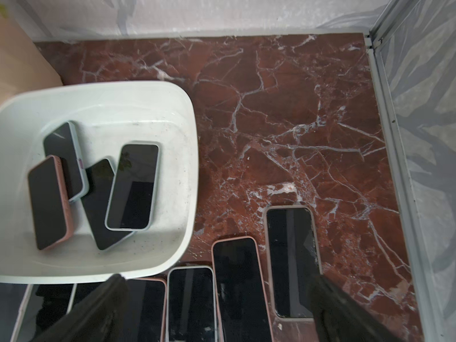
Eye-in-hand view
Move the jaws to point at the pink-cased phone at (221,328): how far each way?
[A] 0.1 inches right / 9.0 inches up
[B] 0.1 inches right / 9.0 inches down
[B] 0.1 inches right / 9.0 inches down
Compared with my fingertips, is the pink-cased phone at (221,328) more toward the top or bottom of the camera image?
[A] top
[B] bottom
[B] bottom
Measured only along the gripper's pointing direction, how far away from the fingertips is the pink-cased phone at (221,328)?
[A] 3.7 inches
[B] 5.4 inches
[A] 3.7 inches
